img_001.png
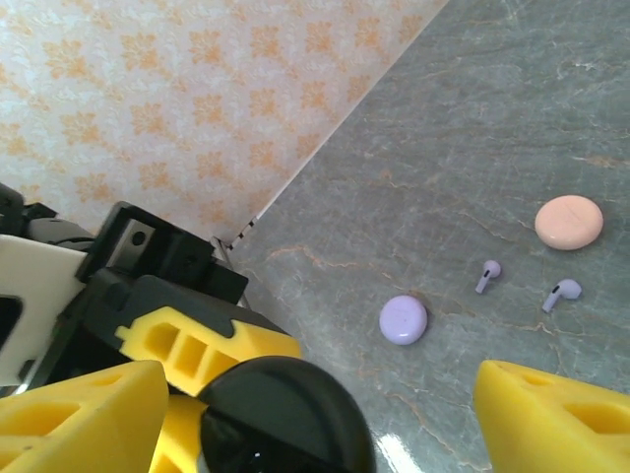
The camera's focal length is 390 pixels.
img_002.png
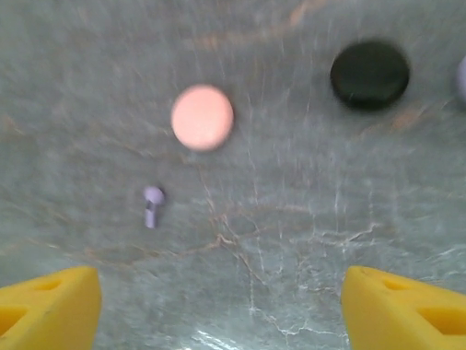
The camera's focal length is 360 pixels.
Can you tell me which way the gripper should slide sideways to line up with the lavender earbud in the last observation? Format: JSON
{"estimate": "left"}
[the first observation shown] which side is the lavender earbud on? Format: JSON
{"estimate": "right"}
